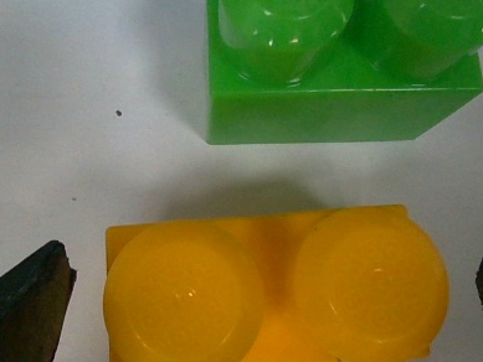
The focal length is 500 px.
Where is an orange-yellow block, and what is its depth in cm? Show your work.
Pixel: (225, 298)
Endpoints: (103, 309), (447, 283)
Span in the image = √((447 − 103)² + (309 − 283)²) = 345 px
Physical span ≈ 5.5 cm
Distance from the camera = focal length × physical span / span in the image = 500 × 5.5 / 345 = 8.0 cm
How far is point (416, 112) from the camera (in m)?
0.122
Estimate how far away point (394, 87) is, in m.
0.109
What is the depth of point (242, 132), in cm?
13.1
